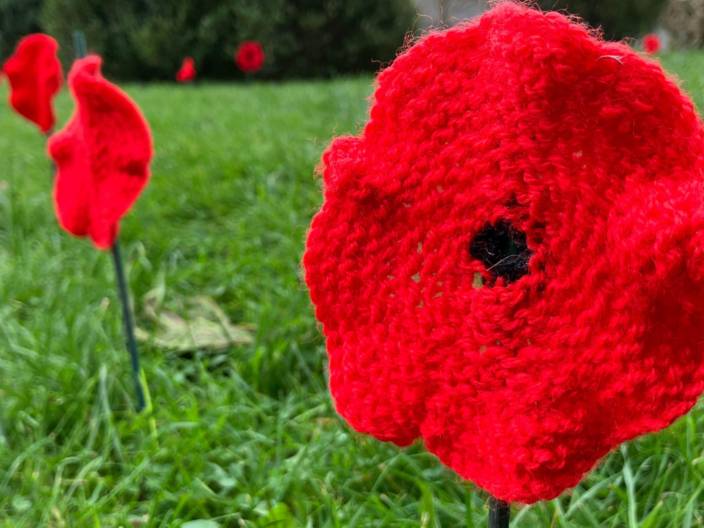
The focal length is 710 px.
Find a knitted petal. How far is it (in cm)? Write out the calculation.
Position in the image: (520, 252)
Edge pixels: (500, 497), (541, 14)
Apparent size = sqrt((541 - 500)**2 + (497 - 14)**2) = 485 px
Actual size ~ 11.0 cm
Depth = focal length * actual size / apparent size = 710 * 11.0 / 485 = 16.1 cm
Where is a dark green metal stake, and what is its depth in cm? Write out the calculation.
Position in the image: (128, 322)
Edge pixels: (115, 238), (142, 408)
Apparent size = sqrt((142 - 115)**2 + (408 - 238)**2) = 172 px
Actual size ~ 8.2 cm
Depth = focal length * actual size / apparent size = 710 * 8.2 / 172 = 33.8 cm
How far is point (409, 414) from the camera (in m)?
0.177
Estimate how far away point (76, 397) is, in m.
0.370
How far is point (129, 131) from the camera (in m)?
0.302
